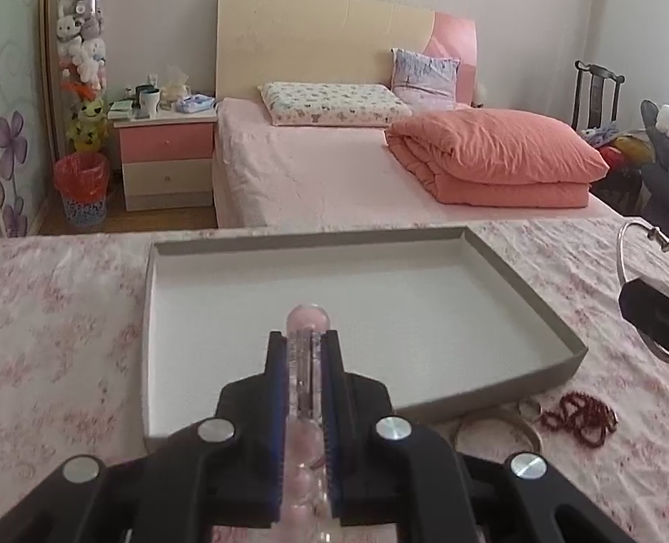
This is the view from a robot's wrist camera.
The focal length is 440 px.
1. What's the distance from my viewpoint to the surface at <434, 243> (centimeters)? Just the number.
46.1
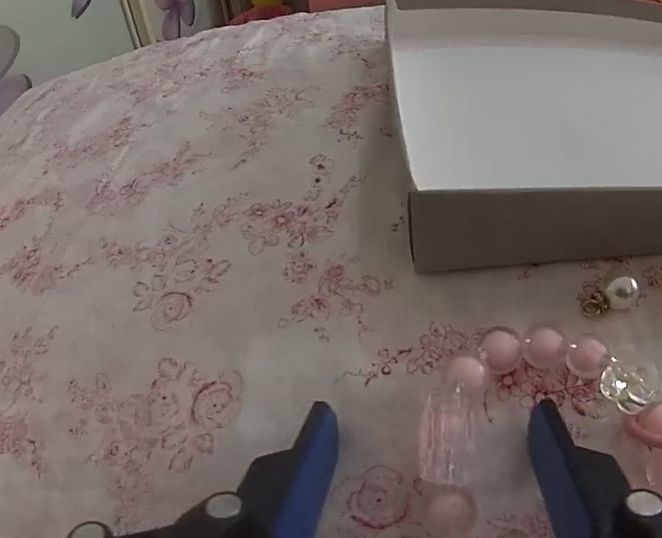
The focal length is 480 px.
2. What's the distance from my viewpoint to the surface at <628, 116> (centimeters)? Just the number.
20.0
